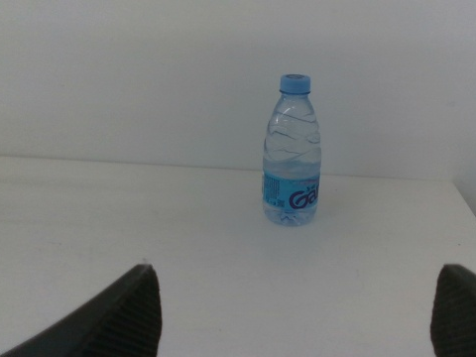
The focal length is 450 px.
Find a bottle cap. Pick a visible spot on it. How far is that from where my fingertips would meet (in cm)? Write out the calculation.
Where the fingertips would meet: at (294, 301), depth ≈ 11.9 cm
Bottle cap: at (295, 82), depth ≈ 46.6 cm
Ahead = object depth − fingertip depth = 46.6 − 11.9 = 34.7 cm
Right of the fingertips ≈ 2.2 cm
Down from the fingertips ≈ -13.4 cm
Total distance = √(ahead² + right² + down²) = √(34.7² + 2.2² + (-13.4)²) = 37.3 cm
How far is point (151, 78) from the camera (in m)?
0.604
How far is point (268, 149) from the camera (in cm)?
49.4
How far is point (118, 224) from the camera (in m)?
0.506
